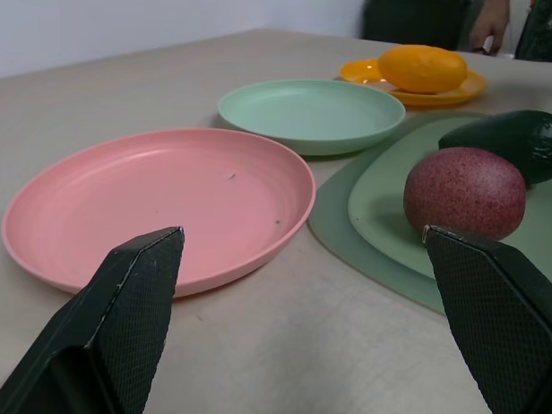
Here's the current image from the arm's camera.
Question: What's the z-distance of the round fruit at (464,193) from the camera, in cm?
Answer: 18.2 cm.

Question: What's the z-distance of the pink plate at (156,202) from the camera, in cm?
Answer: 25.2 cm.

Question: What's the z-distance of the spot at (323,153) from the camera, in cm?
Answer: 30.5 cm.

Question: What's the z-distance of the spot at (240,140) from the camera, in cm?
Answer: 30.3 cm.

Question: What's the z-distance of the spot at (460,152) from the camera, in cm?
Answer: 19.4 cm.

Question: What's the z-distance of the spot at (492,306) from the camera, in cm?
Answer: 7.2 cm.

